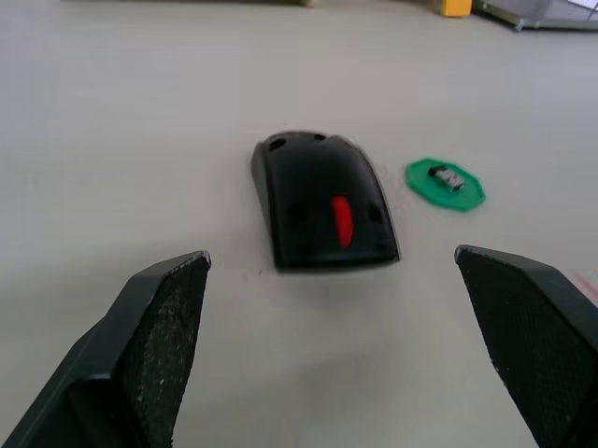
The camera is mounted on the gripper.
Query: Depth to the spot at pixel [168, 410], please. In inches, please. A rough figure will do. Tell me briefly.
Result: Estimated at 3 inches.
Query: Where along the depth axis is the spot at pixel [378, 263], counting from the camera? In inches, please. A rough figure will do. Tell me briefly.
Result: That's 6 inches.
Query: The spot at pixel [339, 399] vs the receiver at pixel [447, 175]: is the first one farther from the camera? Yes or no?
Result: no
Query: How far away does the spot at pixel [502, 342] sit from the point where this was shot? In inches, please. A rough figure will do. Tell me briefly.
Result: Approximately 3 inches.
